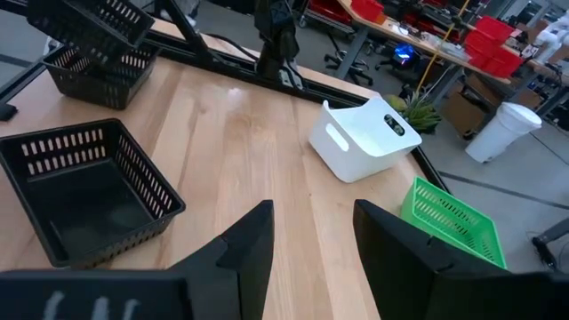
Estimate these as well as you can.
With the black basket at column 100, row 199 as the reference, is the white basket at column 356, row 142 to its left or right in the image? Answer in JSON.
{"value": "right"}

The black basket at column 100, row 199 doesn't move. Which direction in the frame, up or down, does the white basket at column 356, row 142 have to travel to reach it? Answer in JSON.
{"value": "down"}

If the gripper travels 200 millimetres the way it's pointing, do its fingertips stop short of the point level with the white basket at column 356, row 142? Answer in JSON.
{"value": true}

